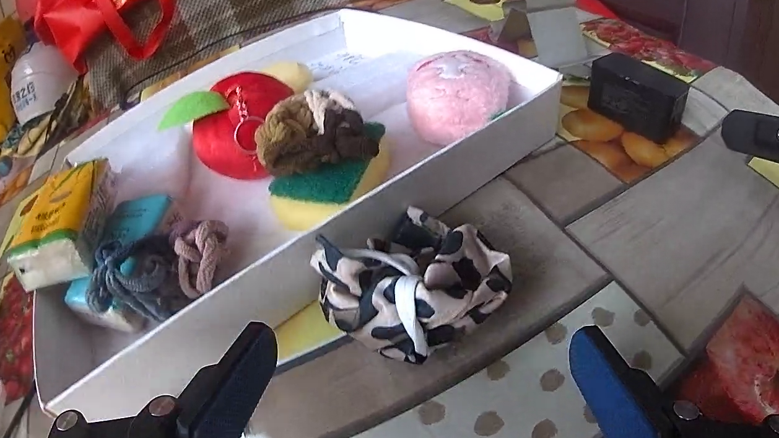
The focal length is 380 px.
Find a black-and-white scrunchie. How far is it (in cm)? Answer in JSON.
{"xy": [408, 294], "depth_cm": 11.0}
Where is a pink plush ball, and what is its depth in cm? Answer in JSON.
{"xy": [456, 90], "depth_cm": 18.8}
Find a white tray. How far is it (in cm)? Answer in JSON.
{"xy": [280, 280], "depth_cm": 12.9}
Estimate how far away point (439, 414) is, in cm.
12.1
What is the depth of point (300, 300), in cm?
14.5
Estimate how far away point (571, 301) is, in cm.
14.5
